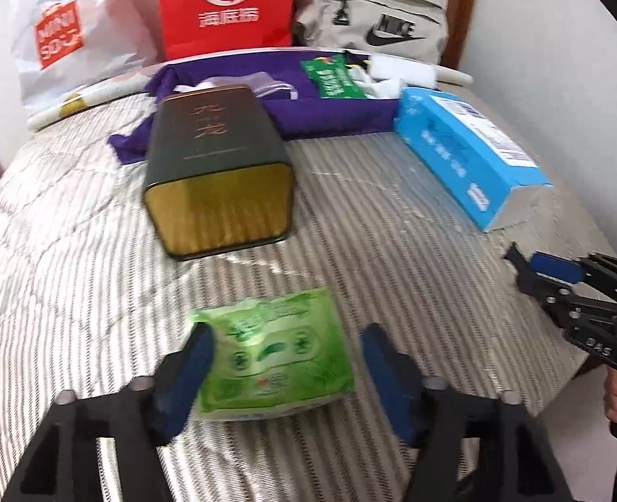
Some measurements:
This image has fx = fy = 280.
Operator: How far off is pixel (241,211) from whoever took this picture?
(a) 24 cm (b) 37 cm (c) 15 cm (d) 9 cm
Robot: c
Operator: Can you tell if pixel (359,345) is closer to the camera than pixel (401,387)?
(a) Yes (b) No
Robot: b
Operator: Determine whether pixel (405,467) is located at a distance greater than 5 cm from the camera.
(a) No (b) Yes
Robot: b
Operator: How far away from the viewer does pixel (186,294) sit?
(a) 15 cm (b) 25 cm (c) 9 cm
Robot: a
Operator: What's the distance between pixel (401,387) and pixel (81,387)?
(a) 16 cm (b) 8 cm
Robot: a
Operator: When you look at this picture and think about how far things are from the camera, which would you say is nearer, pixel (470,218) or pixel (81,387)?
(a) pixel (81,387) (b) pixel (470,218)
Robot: a
